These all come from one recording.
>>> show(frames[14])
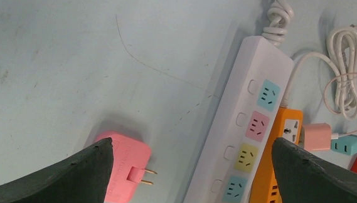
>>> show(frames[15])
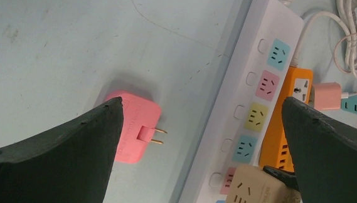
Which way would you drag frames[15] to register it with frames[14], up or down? down
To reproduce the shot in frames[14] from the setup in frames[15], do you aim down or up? up
